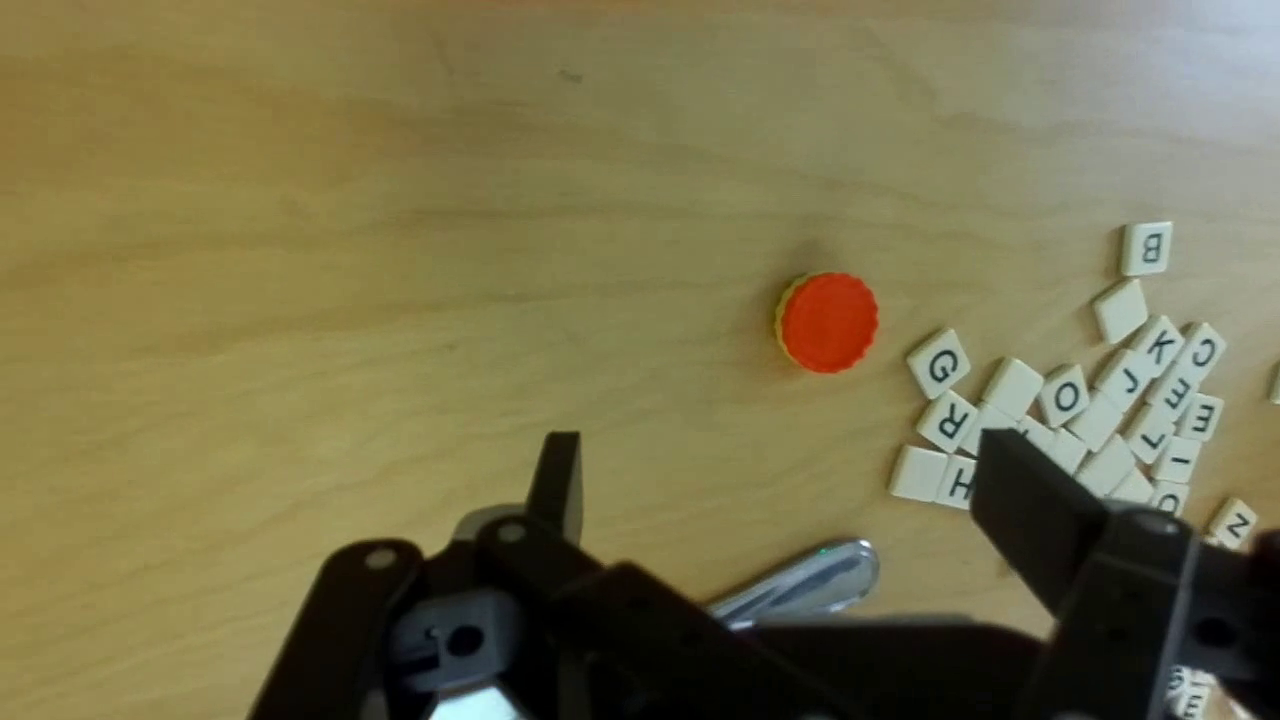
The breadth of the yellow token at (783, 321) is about 3 centimeters.
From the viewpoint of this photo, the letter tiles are 28 centimeters away.
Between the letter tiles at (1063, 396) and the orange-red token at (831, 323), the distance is 11 centimeters.
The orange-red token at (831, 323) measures 3 centimeters across.
